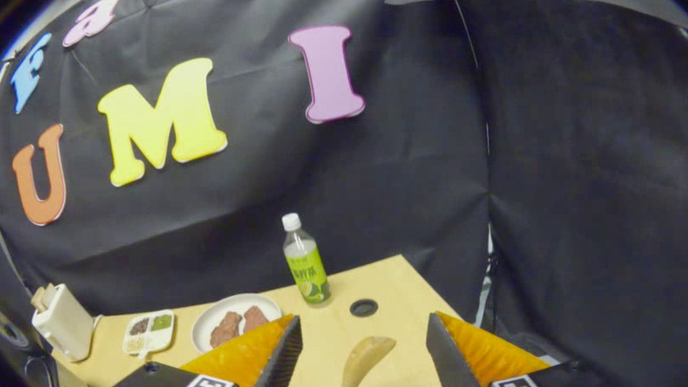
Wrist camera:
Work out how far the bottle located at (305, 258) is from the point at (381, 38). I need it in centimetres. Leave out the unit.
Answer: 70.5
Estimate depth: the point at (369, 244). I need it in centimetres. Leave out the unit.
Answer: 80.2
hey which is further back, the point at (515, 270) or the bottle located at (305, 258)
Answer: point at (515, 270)
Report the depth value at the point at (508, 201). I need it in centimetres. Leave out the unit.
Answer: 74.0
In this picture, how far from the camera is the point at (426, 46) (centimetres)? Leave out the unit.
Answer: 70.3
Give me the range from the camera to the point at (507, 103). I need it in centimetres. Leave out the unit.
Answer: 65.0
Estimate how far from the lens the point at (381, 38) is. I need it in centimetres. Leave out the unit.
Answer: 68.3
